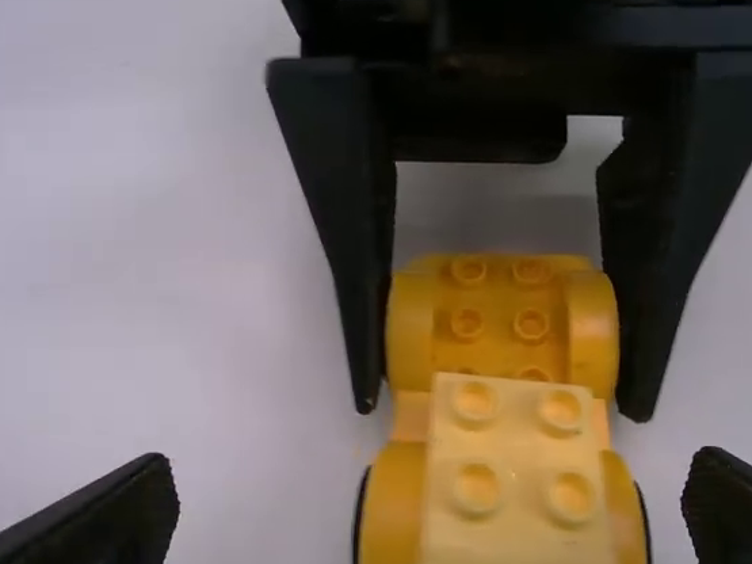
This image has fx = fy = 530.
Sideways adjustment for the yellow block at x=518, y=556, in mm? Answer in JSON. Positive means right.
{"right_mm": 15}
